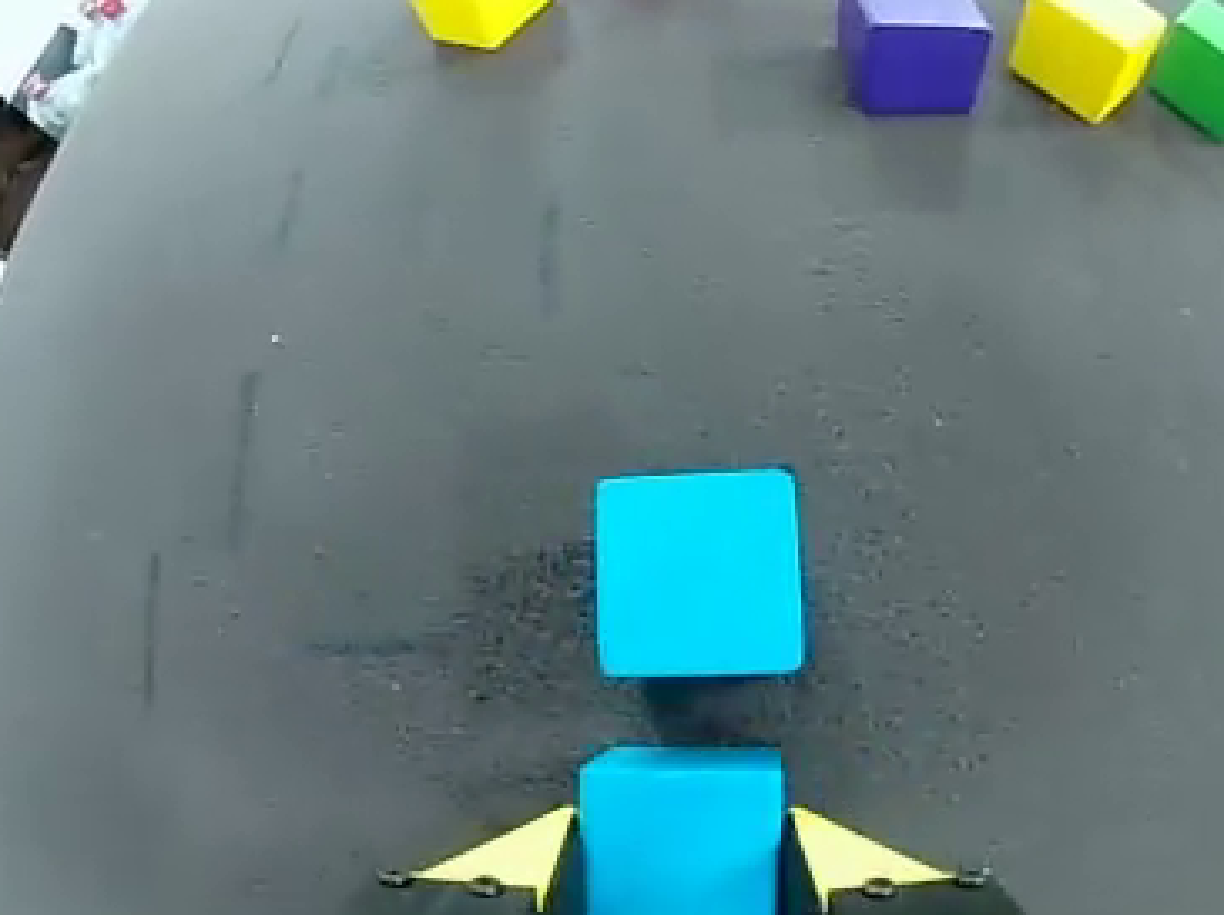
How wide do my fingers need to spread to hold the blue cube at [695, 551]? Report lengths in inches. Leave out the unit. 1.2
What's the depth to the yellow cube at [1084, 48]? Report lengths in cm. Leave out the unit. 12.1
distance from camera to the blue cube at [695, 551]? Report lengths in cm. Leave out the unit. 10.5
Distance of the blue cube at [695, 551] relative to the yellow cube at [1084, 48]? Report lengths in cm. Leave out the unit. 16.1
